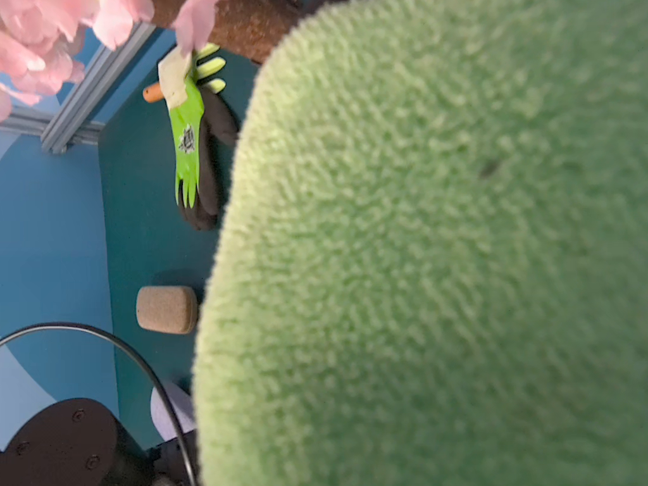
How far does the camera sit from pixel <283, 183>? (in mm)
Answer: It's about 62 mm away.
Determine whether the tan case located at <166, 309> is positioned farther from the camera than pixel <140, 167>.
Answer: No
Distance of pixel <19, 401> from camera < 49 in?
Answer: Yes
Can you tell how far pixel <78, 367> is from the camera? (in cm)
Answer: 83.9 cm, roughly.
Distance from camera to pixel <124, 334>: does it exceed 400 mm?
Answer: Yes
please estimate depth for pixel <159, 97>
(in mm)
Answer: Roughly 686 mm from the viewpoint.
